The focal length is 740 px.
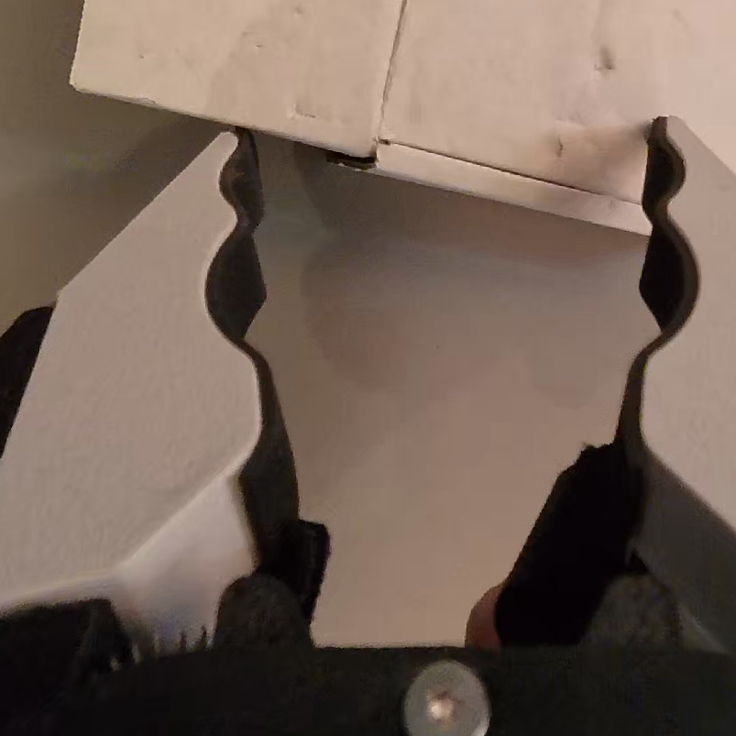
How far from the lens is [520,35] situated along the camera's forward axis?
0.124 metres

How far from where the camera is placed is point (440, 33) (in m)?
0.122

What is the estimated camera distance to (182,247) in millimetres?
100

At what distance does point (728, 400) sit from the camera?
76mm

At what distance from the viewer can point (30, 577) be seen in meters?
0.070
